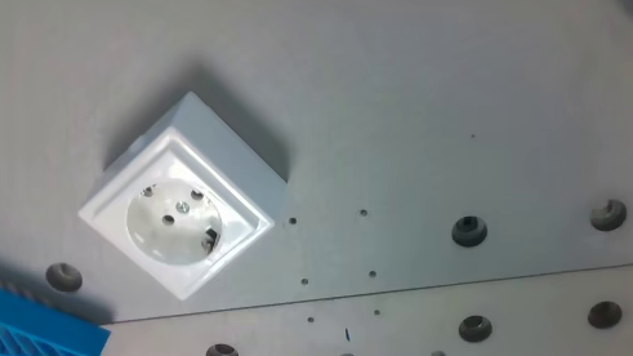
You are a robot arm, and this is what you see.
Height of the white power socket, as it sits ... 50 millimeters
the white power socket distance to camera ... 351 millimeters
